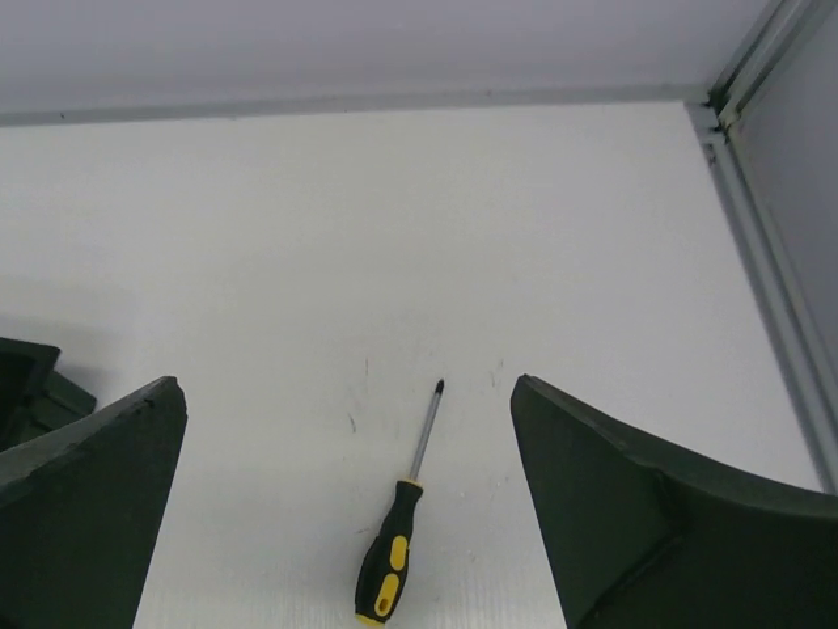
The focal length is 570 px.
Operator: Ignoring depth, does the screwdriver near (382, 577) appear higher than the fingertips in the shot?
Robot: no
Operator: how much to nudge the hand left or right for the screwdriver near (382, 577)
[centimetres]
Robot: 1.7 cm right
